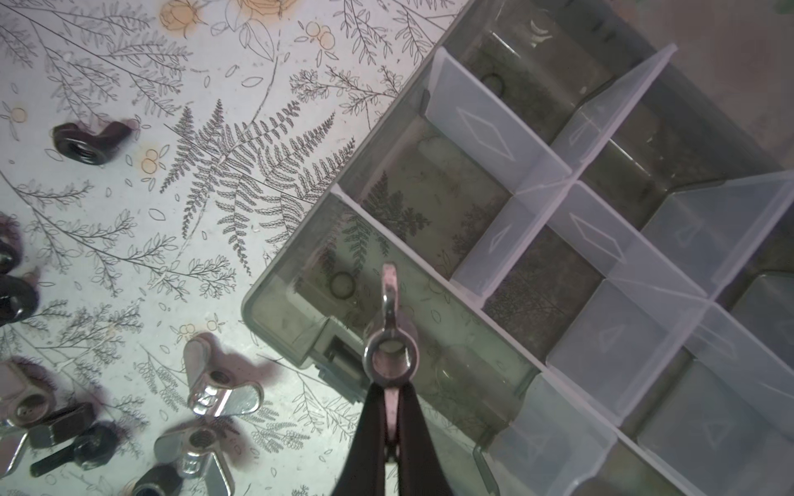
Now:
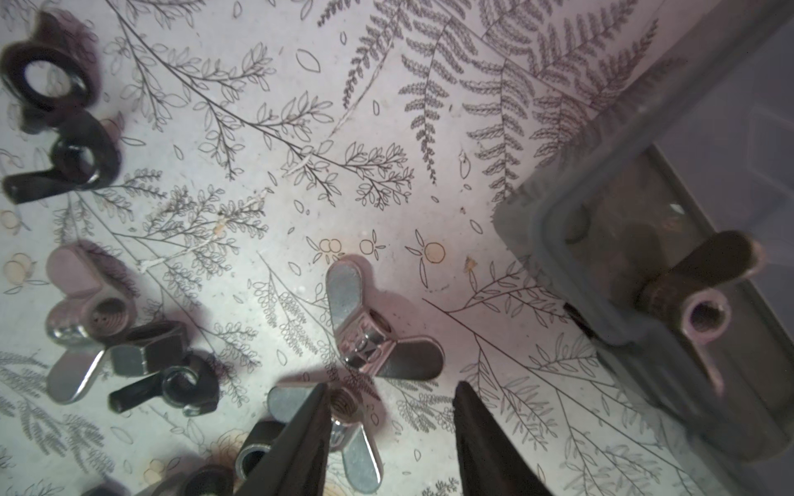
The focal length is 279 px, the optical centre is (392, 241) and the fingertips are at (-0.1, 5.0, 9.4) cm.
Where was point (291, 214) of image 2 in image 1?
[157, 312]
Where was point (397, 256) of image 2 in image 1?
[234, 327]
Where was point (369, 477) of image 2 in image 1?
[223, 493]
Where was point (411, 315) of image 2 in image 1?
[250, 367]
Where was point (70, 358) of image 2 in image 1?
[4, 443]
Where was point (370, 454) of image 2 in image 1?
[222, 475]
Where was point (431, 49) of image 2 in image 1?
[233, 194]
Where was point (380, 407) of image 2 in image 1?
[240, 440]
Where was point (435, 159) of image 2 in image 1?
[248, 260]
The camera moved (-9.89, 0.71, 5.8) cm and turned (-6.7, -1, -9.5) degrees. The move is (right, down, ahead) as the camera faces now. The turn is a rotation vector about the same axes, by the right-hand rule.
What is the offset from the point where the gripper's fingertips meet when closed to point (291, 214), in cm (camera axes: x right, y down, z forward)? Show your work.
Match in image 1: (157, 312)
Lens distortion: small
Corrected for the turn = (157, 312) rotated by (6.7, 1, 9.5) degrees = (163, 240)
Disparity in x = 163 − 291 = -128 px
Pixels from centre = 163 − 392 = -229 px
Depth = (focal length × move right − pixels from centre × move ahead) ÷ disparity = (279 × (-9.89) − (-229) × 5.8) ÷ (-128) = (-2759.31 − (-1328.2)) ÷ (-128) = -1431.11 ÷ (-128) = 11.2 cm
Right of the camera = (x − centre x) × depth ÷ focal length = (291 − 392) × 11.2 ÷ 279 = -4.1 cm
Down from the camera = (y − centre y) × depth ÷ focal length = (214 − 241) × 11.2 ÷ 279 = -1.1 cm
From the fingertips = (right, down, depth) − fingertips = (-4.1, -1.1, 11.2) − (-0.1, 5.0, 9.4) = (-4.0, -6.1, 1.8) cm
Is that point where the fingertips would close? no
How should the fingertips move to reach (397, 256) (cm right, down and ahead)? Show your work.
Match in image 1: (234, 327)
Lens distortion: small
Corrected for the turn = (234, 327) rotated by (6.7, 1, 9.5) degrees = (235, 266)
Disparity in x = 235 − 397 = -162 px
Pixels from centre = 235 − 392 = -157 px
Depth = (focal length × move right − pixels from centre × move ahead) ÷ disparity = (279 × (-9.89) − (-157) × 5.8) ÷ (-162) = (-2759.31 − (-910.6)) ÷ (-162) = -1848.71 ÷ (-162) = 11.4 cm
Right of the camera = (x − centre x) × depth ÷ focal length = (397 − 392) × 11.4 ÷ 279 = 0.2 cm
Down from the camera = (y − centre y) × depth ÷ focal length = (256 − 241) × 11.4 ÷ 279 = 0.6 cm
From the fingertips = (right, down, depth) − fingertips = (0.2, 0.6, 11.4) − (-0.1, 5.0, 9.4) = (0.3, -4.4, 2.0) cm
Is that point where the fingertips would close? no
